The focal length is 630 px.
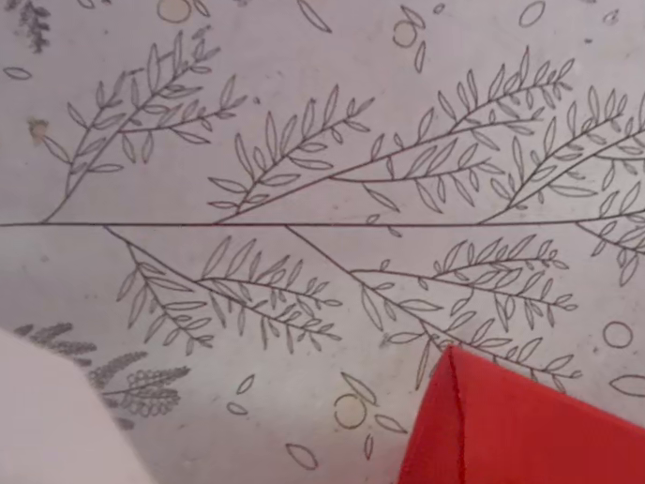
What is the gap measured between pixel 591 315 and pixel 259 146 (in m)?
0.085

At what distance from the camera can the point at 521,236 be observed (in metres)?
0.139

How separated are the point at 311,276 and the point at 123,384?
0.048 meters

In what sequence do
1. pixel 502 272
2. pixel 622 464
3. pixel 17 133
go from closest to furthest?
1. pixel 622 464
2. pixel 502 272
3. pixel 17 133

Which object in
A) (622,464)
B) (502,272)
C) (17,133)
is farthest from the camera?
(17,133)

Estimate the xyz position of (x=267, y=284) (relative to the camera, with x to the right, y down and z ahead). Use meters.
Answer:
(-0.011, 0.010, 0.152)

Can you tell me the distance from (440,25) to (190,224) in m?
0.072

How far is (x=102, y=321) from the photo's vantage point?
160 millimetres

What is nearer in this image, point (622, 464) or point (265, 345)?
point (622, 464)

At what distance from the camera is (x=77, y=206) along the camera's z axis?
16.4 cm

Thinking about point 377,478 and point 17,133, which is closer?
point 377,478

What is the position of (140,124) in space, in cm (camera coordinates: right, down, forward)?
(-3.9, -2.4, 16.3)

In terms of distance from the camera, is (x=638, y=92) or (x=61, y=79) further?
(x=61, y=79)

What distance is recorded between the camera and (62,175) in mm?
165

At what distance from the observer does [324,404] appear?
0.145 meters

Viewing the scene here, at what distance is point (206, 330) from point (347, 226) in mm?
39

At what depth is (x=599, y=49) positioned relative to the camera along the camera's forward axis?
0.140m

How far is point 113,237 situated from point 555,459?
110mm

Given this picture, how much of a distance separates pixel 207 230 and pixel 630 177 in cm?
9.8

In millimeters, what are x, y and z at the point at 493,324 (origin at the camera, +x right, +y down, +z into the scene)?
(39, 17, 138)

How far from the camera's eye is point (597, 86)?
138 millimetres

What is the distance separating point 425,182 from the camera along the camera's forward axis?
146 mm

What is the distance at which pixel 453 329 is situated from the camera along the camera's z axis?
0.140 metres
